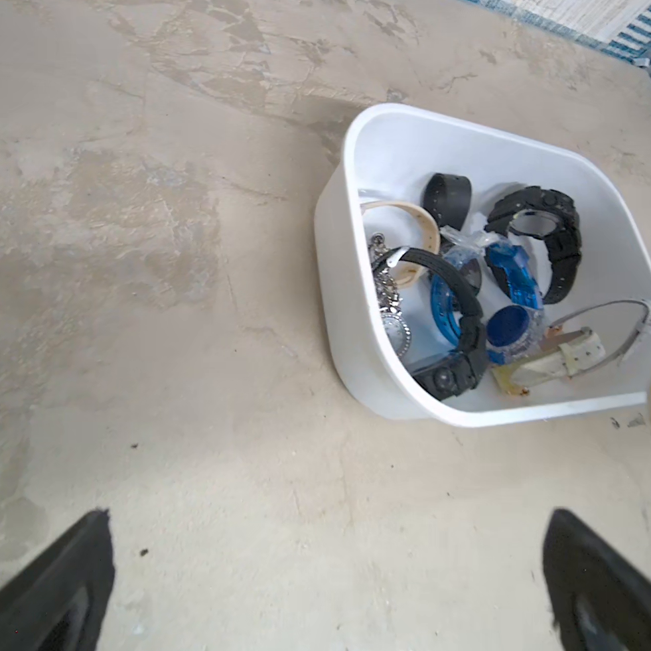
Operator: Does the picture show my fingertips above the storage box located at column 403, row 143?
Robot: No.
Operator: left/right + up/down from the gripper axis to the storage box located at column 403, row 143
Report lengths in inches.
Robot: You'd move 1.7in right and 1.3in up.
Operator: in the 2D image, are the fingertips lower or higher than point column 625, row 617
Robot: In the 2D image, the fingertips appear higher than point column 625, row 617.
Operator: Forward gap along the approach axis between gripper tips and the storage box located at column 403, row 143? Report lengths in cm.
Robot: It's 21.4cm.
